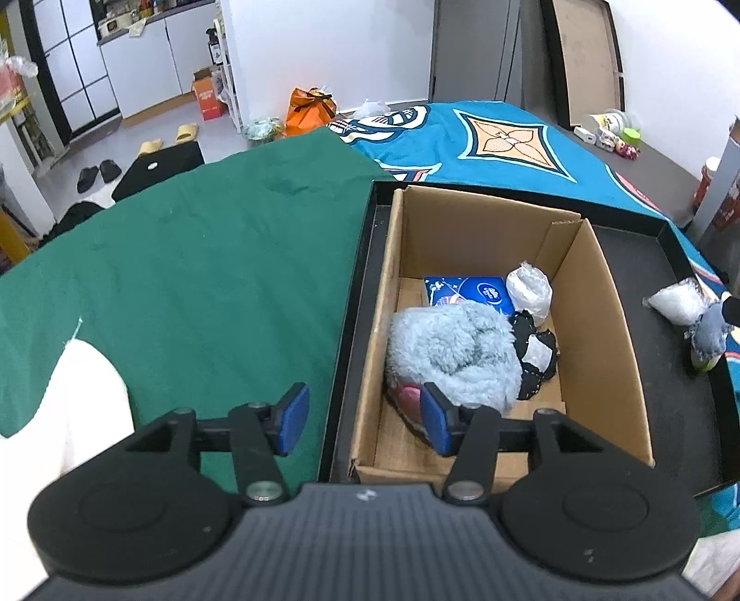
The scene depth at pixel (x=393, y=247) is 205 mm.
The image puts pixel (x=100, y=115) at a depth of 1865 mm.
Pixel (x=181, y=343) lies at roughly 286 mm from the camera.
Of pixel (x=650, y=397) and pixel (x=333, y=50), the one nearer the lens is pixel (x=650, y=397).
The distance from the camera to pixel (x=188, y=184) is 435 mm.
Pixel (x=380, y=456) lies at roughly 209 mm from the camera.
